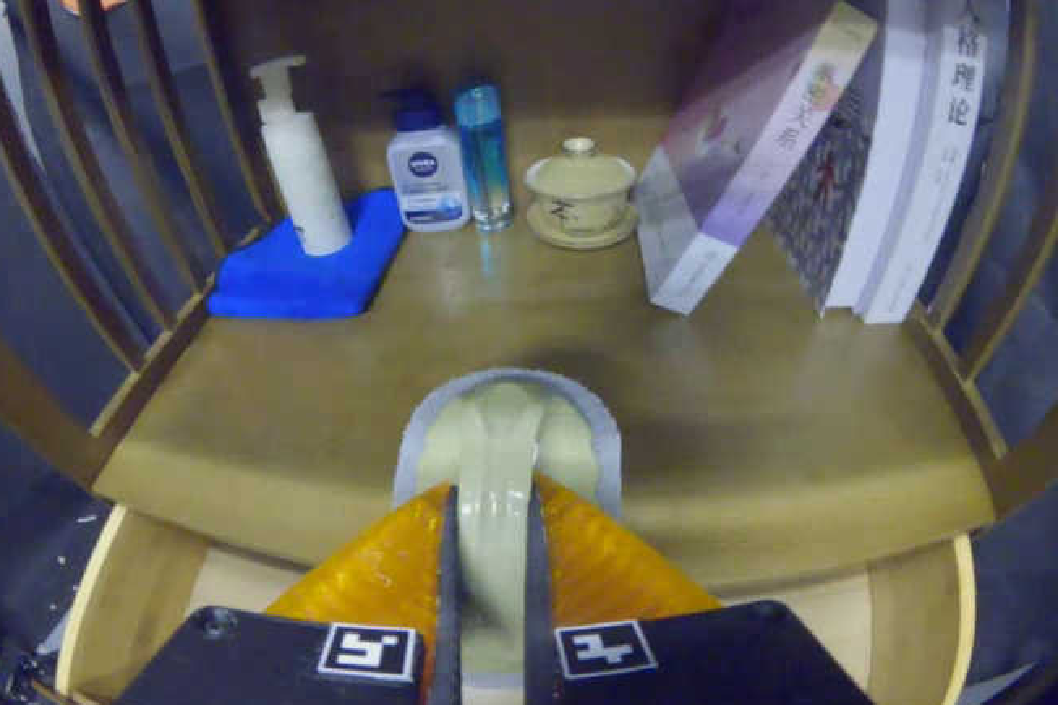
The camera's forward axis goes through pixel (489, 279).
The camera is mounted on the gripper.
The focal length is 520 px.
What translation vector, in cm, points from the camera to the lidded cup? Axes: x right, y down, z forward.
(6.5, -7.0, 35.9)
